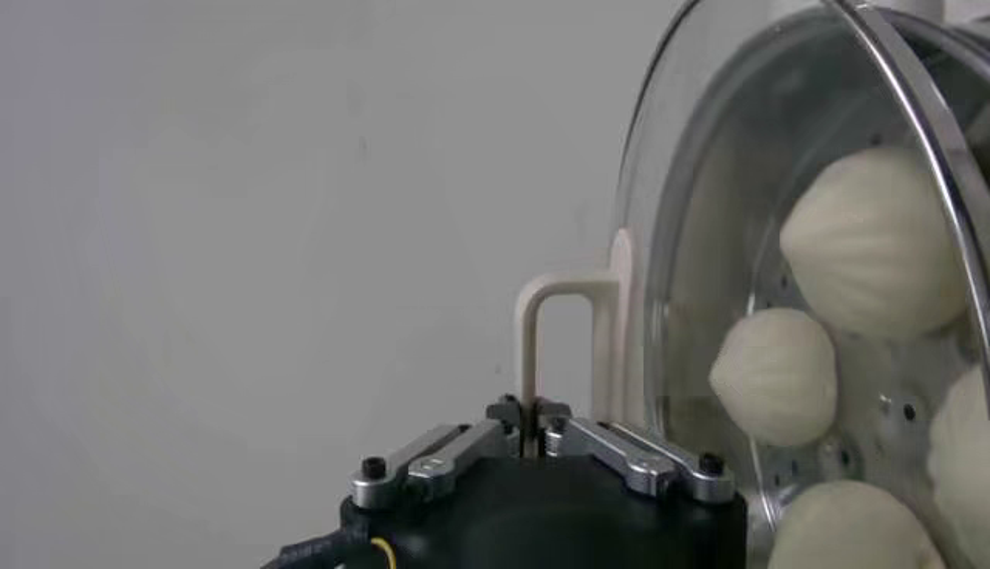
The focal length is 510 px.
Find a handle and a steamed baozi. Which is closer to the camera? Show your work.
Handle: at (599, 285), depth ~ 24.0 cm
Steamed baozi: at (771, 378), depth ~ 27.9 cm
Depths: 24.0 < 27.9
Closer: handle
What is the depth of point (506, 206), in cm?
51.8
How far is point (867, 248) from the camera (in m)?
0.19
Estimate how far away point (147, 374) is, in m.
0.56
